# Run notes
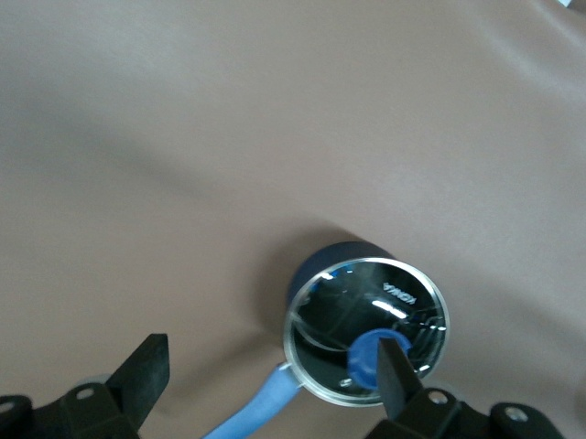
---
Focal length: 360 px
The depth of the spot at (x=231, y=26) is 38 centimeters.
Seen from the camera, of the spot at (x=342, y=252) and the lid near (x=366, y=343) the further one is the spot at (x=342, y=252).
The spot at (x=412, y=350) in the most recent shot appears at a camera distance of 36 centimeters.
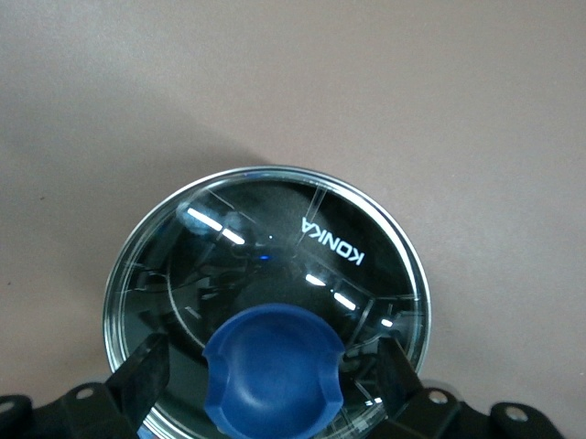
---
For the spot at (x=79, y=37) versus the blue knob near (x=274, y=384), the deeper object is the spot at (x=79, y=37).
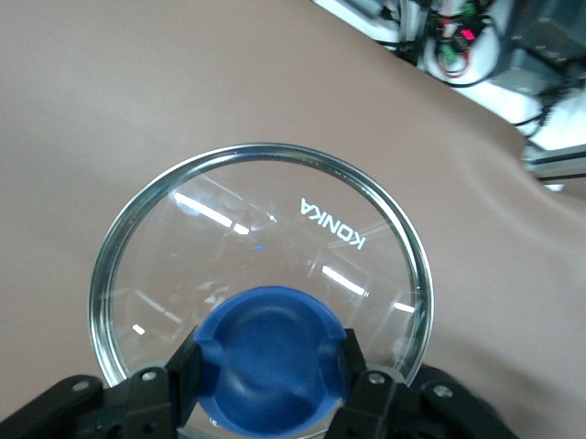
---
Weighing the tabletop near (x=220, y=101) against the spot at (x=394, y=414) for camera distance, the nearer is the spot at (x=394, y=414).
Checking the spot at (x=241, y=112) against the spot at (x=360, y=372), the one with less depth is the spot at (x=360, y=372).
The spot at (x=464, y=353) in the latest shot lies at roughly 56 centimeters from the camera.
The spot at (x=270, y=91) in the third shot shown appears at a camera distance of 51 centimeters.
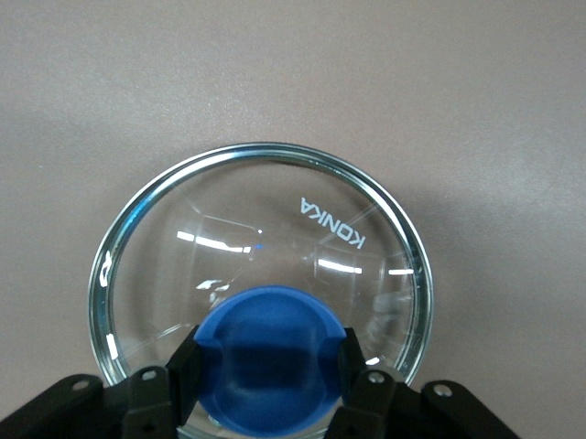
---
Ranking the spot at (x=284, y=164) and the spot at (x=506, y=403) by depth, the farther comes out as the spot at (x=506, y=403).
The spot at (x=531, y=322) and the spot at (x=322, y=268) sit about 13 centimeters from each other.
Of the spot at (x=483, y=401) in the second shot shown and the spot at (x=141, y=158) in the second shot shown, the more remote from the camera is the spot at (x=483, y=401) in the second shot shown.
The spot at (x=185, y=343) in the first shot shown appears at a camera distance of 45 centimeters.
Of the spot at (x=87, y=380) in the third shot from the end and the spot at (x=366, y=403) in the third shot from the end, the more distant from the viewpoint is the spot at (x=87, y=380) in the third shot from the end.
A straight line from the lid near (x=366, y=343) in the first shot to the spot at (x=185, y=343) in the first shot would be 25 centimeters long.
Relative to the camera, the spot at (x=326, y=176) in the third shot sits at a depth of 19 centimeters.
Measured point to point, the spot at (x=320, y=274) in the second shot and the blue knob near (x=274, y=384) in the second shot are 6 centimeters apart.
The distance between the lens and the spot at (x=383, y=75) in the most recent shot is 18 centimeters.
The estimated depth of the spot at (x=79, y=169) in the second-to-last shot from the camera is 49 centimeters.
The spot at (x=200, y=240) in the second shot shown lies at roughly 18 centimeters from the camera.
